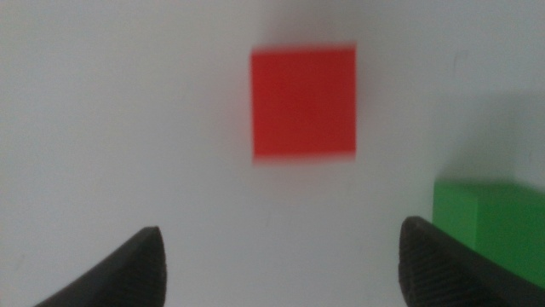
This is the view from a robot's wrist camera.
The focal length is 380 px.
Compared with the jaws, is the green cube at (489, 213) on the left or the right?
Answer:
right
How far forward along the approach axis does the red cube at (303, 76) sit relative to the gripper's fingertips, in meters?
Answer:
0.079
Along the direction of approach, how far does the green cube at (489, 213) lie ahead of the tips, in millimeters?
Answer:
64
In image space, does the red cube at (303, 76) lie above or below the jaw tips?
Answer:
above
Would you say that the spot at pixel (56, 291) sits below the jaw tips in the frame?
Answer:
yes
